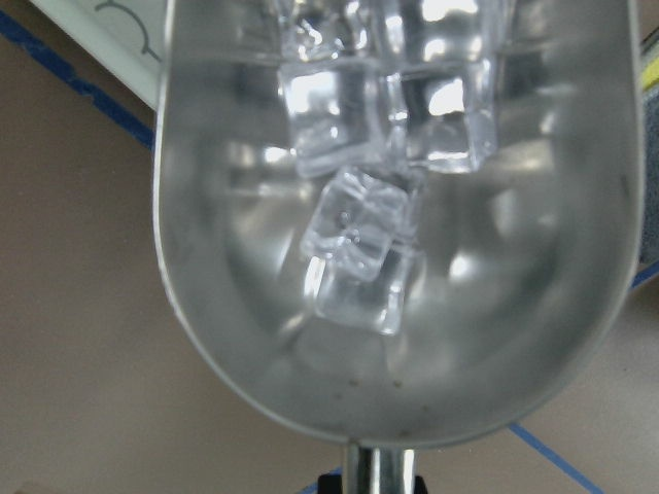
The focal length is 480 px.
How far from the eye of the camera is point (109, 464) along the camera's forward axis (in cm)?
40.2

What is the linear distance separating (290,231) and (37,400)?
0.301 meters

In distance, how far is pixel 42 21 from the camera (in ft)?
0.745

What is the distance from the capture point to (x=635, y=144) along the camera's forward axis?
140 millimetres

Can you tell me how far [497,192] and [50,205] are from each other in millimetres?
246

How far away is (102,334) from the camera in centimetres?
32.8

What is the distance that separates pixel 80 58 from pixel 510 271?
0.737 feet

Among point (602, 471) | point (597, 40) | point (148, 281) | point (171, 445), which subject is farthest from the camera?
point (602, 471)

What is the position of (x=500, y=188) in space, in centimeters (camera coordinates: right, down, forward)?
(6.1, -2.0, 17.1)

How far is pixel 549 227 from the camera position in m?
0.159

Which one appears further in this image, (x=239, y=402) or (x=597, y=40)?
(x=239, y=402)

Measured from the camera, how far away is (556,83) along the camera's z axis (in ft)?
0.514

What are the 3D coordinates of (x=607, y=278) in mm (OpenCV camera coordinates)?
(83, 10, 143)

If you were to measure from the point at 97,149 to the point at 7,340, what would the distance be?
16.3 centimetres

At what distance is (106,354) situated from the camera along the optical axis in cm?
33.8

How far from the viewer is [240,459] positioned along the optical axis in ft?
1.349

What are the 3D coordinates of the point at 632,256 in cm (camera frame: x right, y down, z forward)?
(8.9, 0.3, 14.0)

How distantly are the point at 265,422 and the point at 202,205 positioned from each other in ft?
0.939

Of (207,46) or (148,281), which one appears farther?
(148,281)

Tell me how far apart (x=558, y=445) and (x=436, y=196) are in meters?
0.362

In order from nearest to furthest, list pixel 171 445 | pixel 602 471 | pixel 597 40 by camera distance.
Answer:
pixel 597 40, pixel 171 445, pixel 602 471

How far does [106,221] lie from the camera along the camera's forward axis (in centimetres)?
28.4

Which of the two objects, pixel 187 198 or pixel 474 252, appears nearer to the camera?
pixel 187 198
